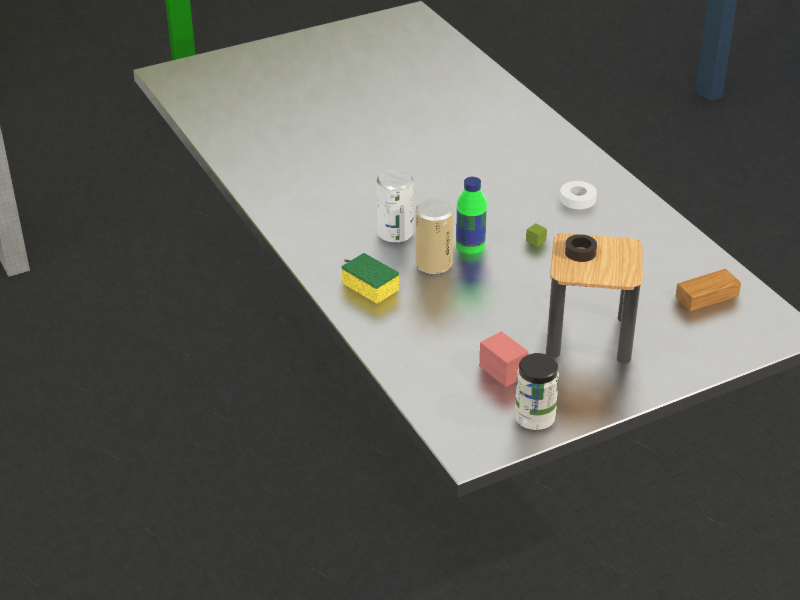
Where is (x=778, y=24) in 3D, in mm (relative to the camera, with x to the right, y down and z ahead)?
(1345, -979, 5031)

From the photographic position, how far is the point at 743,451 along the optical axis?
3.310 meters

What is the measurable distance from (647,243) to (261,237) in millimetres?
708

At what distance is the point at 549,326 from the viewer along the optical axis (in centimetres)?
229.2

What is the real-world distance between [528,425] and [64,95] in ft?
9.602

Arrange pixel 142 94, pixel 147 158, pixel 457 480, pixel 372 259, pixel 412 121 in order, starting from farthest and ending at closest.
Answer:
1. pixel 142 94
2. pixel 147 158
3. pixel 412 121
4. pixel 372 259
5. pixel 457 480

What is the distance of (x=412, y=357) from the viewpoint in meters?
2.326

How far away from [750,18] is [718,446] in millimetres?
2265

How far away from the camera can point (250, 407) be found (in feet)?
11.285

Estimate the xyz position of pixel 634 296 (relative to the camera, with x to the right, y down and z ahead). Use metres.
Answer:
(0.369, -0.006, 2.227)

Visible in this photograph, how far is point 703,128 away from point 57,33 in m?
2.268

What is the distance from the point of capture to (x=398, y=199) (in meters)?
2.521

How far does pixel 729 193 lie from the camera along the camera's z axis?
4.173m

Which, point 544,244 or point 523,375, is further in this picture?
point 544,244

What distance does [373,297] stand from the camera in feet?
7.992

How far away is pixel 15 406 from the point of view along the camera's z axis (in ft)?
11.307
